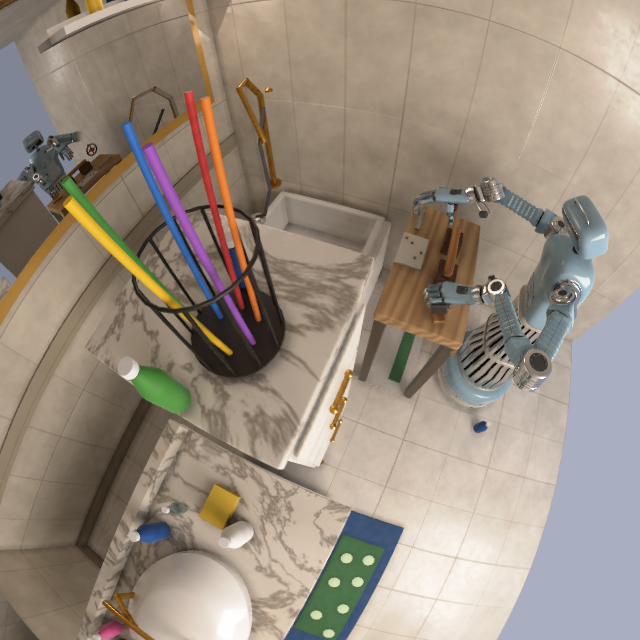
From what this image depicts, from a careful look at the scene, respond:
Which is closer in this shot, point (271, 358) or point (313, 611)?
point (271, 358)

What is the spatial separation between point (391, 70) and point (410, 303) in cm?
106.7

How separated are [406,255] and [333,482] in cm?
128.3

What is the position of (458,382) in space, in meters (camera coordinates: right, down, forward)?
(0.792, 0.357, 1.616)

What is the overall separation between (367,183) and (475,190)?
961 millimetres

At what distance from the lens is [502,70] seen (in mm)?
814

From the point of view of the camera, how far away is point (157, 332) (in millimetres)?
560

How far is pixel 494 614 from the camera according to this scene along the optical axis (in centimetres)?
106.3

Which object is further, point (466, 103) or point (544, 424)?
point (544, 424)

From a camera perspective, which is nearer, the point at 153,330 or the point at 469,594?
the point at 153,330

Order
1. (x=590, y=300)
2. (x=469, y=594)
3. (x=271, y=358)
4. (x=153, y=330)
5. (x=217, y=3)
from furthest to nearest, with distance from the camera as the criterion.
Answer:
(x=590, y=300)
(x=469, y=594)
(x=217, y=3)
(x=153, y=330)
(x=271, y=358)

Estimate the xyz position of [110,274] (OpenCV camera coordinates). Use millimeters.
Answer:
(-1017, -221, 1245)

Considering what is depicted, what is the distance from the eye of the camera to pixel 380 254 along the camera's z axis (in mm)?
1823

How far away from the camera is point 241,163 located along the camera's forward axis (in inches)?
75.61

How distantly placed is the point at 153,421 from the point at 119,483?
0.53 meters

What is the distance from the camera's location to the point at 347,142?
1.49 meters

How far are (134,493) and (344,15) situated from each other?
80.20 inches

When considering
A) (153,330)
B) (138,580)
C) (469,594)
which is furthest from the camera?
(469,594)

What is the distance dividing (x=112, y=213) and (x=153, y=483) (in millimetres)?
1156

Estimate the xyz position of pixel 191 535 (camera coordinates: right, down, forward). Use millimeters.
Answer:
(-426, 714, 784)

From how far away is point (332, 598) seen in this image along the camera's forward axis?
1226 millimetres

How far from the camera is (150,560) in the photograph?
72.4cm

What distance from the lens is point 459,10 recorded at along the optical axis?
671 mm
